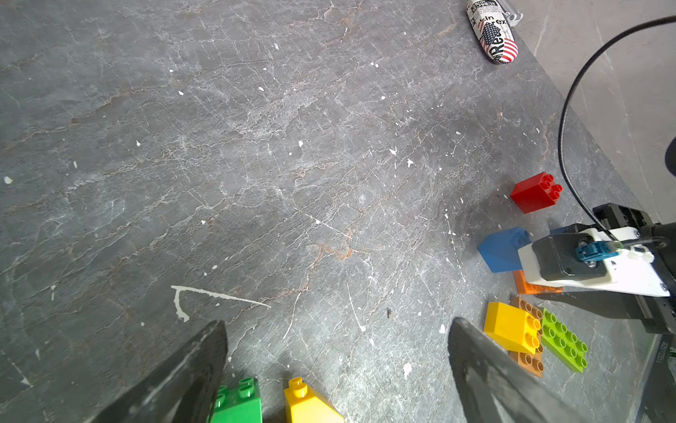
Where along the depth axis is the green brick located at (237, 401), counting from the camera? A rough figure will do.
Roughly 5 in.
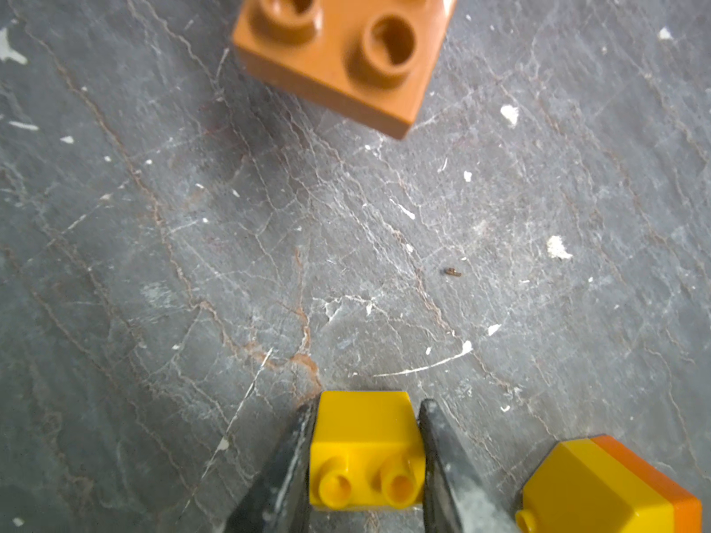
Where along the depth axis is the point at (43, 369), counting from the camera? A rough figure will do.
Roughly 4 in.
